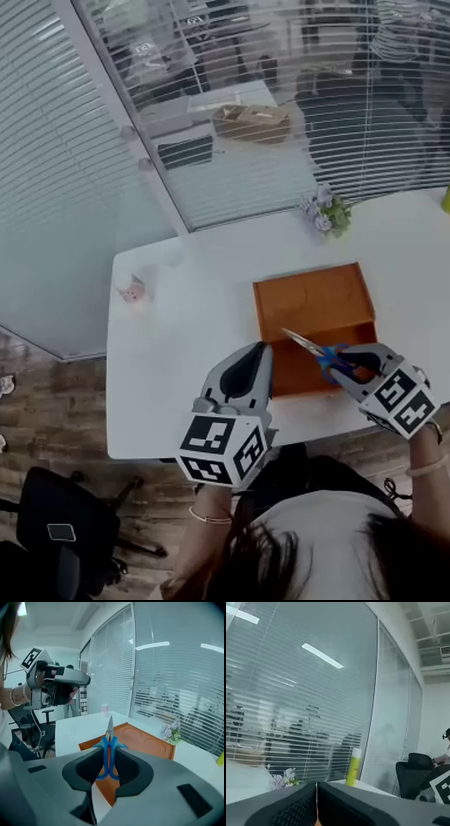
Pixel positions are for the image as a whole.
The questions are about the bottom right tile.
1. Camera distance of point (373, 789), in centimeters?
74.5 centimeters
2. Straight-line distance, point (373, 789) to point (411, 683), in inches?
78.6 inches
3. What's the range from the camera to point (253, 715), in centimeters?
45.5 centimeters
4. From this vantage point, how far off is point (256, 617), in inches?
17.1 inches
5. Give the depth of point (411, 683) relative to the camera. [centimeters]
214.0 centimeters
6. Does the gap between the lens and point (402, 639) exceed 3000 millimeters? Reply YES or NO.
NO
